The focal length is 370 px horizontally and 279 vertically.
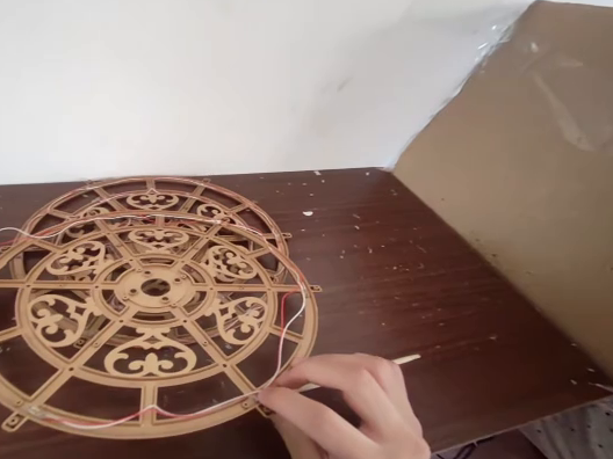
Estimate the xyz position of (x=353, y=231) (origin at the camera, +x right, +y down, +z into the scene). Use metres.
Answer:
(0.050, 0.001, 0.458)

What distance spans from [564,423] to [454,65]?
29.20 inches

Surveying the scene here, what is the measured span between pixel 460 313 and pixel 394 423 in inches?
8.74

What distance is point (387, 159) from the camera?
57.2 centimetres

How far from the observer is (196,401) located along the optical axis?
0.257 metres

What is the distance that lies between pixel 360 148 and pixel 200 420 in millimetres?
451

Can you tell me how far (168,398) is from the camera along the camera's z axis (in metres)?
0.257

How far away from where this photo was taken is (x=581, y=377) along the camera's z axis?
0.406 m

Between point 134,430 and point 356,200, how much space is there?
15.91 inches

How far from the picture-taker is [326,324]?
351 mm

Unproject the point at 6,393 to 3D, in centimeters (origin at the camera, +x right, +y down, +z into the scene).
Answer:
(-16.9, 12.4, 18.3)

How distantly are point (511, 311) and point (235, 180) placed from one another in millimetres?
348

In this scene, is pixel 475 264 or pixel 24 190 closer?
pixel 24 190

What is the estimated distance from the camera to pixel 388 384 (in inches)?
9.30

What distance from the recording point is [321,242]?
42.7cm

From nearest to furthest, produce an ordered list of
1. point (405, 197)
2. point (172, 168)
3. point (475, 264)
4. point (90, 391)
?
point (90, 391)
point (172, 168)
point (475, 264)
point (405, 197)

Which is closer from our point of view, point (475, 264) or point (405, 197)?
point (475, 264)

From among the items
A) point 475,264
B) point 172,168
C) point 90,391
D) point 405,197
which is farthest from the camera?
point 405,197

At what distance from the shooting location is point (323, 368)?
0.229m

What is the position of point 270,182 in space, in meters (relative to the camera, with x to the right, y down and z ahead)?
(-0.050, -0.082, 0.485)

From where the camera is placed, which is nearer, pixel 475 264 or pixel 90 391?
pixel 90 391

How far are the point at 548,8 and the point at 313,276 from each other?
15.76 inches

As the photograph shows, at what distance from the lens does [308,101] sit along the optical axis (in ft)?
1.369
